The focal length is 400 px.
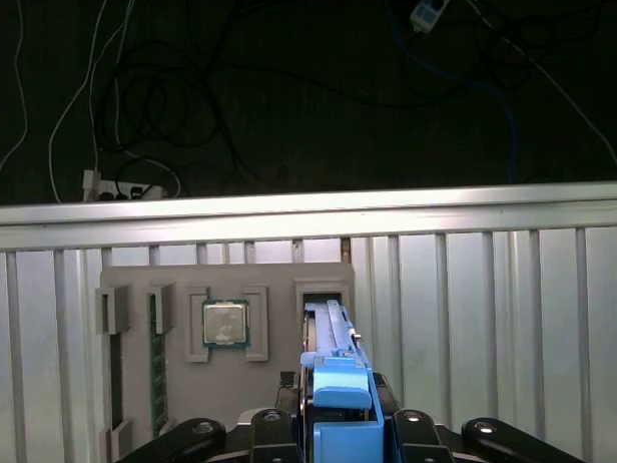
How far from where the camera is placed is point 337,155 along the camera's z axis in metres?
1.18

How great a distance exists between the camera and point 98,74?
1.19m

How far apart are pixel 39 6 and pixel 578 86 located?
5.378 feet

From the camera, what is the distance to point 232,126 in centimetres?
117.6

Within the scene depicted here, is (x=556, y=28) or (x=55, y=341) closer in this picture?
(x=55, y=341)

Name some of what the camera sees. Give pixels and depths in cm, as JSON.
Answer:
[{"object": "disk", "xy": [331, 332], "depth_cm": 19.0}]

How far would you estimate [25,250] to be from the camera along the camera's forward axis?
331 mm

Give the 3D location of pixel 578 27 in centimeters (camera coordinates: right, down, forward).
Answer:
(80.8, -61.1, 117.2)

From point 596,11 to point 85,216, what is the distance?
1.49m

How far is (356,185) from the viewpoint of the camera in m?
1.18

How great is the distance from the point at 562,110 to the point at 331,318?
4.244 feet

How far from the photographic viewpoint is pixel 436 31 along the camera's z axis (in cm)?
117.3

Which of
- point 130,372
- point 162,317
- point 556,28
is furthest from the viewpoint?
point 556,28

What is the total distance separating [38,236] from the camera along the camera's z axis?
33.1 cm

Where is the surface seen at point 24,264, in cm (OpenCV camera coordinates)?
(-23.7, 2.7, 33.0)

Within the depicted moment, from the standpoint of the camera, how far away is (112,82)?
118.7 cm

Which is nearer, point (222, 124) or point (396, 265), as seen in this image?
point (396, 265)

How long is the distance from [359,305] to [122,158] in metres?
1.07
